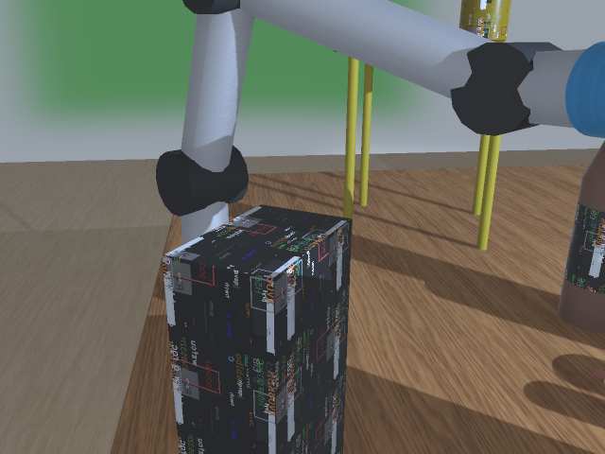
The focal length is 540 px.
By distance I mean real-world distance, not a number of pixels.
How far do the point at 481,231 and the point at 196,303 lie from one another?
0.522m

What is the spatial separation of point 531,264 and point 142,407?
0.475 metres

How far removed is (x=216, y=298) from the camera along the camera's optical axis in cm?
23.8

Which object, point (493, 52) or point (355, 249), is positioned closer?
point (493, 52)

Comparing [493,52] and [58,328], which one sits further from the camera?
[58,328]

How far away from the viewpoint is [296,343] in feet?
0.830

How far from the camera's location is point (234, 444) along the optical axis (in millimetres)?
261

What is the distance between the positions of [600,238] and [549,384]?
14.1 centimetres

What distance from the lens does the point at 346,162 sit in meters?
0.702

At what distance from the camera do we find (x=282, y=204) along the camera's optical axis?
87.3 centimetres

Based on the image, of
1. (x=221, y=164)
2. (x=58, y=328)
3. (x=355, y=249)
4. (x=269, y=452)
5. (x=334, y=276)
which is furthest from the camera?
(x=58, y=328)

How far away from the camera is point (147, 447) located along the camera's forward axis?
361 mm

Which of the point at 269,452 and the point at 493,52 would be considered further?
the point at 493,52

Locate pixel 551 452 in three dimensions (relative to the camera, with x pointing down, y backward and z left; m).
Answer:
(0.149, -0.359, -0.164)

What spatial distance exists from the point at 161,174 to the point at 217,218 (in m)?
0.069

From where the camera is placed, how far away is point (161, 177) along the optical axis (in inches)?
20.78

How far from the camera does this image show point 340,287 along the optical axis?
29.6cm

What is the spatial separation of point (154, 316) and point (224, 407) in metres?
0.291

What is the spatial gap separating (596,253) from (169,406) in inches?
15.14

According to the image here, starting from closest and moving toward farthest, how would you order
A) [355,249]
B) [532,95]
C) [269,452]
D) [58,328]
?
[269,452] < [532,95] < [355,249] < [58,328]

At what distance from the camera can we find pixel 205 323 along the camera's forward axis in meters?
0.246

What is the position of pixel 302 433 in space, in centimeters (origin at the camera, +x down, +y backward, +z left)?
(10.6, -27.9, 0.0)

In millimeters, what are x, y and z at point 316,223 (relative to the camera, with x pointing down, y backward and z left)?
(-2, -287, -7)
